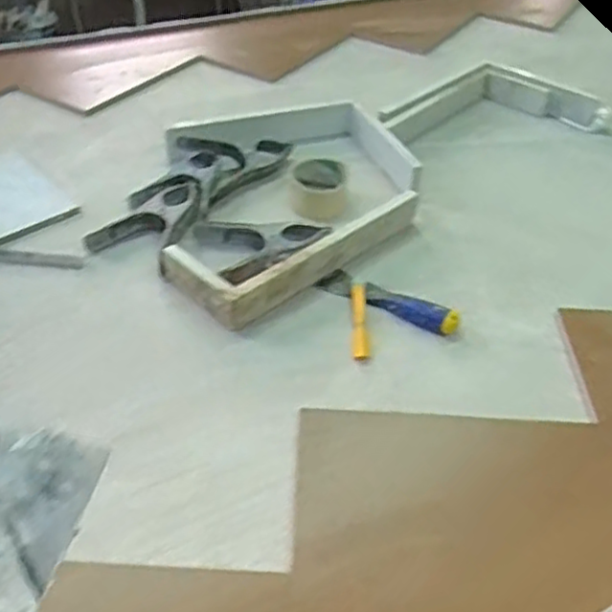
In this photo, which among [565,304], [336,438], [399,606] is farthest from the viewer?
[565,304]

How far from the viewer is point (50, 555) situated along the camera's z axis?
0.33m

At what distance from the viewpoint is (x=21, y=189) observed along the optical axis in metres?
0.92

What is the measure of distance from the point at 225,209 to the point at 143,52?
47.3 centimetres

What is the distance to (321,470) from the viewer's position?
0.60 meters

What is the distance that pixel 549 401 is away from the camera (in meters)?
0.67

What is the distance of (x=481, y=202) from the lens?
3.046ft

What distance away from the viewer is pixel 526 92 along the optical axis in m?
1.13

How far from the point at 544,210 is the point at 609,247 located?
10.5 cm

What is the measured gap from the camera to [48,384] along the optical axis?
0.68 meters

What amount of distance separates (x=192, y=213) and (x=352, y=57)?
521 millimetres

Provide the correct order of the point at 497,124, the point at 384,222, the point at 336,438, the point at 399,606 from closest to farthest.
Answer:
the point at 399,606, the point at 336,438, the point at 384,222, the point at 497,124

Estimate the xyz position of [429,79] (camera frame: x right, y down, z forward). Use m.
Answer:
(0.216, -0.398, 1.196)

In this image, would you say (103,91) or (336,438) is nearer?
(336,438)

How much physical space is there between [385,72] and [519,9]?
44.2 cm

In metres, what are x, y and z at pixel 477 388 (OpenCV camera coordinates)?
(0.170, 0.082, 0.682)

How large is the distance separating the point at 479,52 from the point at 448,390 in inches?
34.37

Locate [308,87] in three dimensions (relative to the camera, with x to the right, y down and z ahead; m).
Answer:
(0.005, -0.374, 1.169)

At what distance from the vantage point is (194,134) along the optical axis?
0.93 metres

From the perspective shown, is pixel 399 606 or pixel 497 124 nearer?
pixel 399 606

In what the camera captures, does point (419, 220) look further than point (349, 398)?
Yes

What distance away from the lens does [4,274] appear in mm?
800

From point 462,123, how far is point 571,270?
371 mm
